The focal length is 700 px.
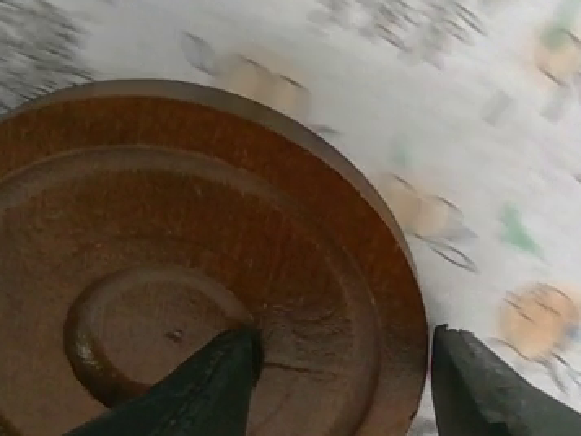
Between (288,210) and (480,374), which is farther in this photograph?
(288,210)

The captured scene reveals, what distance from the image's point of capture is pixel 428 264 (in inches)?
5.69

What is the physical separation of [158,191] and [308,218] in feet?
0.09

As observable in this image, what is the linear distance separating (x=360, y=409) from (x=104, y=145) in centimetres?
7.5

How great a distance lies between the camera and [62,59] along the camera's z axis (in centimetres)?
13.2

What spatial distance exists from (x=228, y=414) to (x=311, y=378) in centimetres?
3.6

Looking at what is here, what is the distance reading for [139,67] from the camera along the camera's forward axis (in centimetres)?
13.2

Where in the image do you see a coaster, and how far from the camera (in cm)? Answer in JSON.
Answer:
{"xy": [90, 267], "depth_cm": 14.3}

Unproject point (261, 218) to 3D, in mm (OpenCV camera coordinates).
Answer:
(-5, 0, 133)

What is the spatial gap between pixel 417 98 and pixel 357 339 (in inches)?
1.94

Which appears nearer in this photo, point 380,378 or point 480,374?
point 480,374

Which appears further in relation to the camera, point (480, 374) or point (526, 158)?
point (526, 158)

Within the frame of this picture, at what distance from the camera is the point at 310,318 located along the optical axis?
141mm

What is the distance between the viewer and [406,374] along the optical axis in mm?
142

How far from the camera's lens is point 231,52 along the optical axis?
129 millimetres

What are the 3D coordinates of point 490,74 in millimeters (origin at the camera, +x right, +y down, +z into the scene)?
(37, -27, 127)

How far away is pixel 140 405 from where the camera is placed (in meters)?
0.10

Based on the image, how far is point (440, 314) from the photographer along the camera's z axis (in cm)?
14.9
